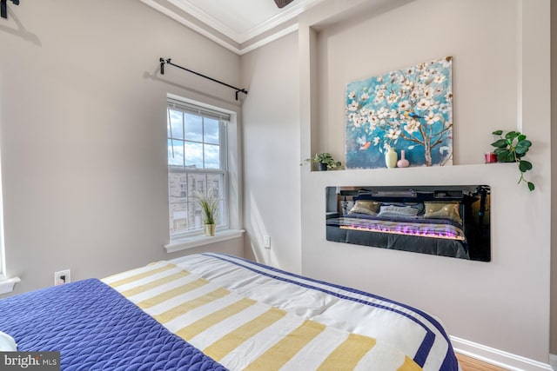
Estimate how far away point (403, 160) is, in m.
2.030
